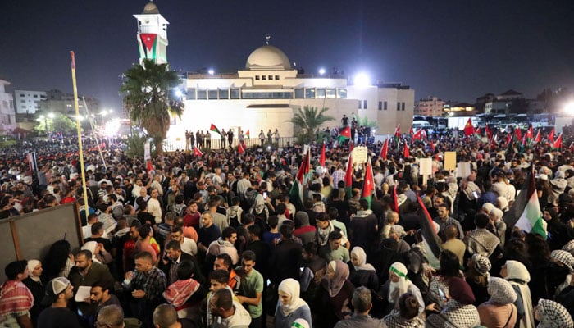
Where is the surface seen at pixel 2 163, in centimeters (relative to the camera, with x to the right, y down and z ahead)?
(-1424, -2, 1789)

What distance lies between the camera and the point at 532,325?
3947 mm

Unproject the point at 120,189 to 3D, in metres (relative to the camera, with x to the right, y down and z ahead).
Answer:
(-4.37, 0.65, 9.34)

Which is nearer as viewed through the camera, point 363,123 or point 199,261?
point 199,261

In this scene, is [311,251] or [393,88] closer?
[311,251]

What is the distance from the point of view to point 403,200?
25.0ft

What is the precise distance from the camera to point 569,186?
29.3 ft

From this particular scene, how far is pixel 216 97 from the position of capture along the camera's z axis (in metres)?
42.1

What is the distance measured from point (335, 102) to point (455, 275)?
1543 inches

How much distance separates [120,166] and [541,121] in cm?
5896

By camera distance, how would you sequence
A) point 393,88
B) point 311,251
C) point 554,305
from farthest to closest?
point 393,88
point 311,251
point 554,305

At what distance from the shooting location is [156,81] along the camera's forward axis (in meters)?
25.0

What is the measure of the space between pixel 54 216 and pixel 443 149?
18.9 meters

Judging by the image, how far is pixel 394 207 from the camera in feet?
23.6

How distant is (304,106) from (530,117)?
44.8 meters

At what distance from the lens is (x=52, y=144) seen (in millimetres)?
38219

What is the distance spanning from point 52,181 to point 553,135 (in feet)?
77.0

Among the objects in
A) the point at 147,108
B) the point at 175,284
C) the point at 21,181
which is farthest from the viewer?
the point at 147,108

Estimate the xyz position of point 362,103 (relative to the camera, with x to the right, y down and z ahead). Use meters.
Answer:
(9.94, -7.89, 46.75)

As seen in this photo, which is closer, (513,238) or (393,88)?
(513,238)

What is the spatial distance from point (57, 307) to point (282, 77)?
4182 cm

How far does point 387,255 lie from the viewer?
16.7 ft

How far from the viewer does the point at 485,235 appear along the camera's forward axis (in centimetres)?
544
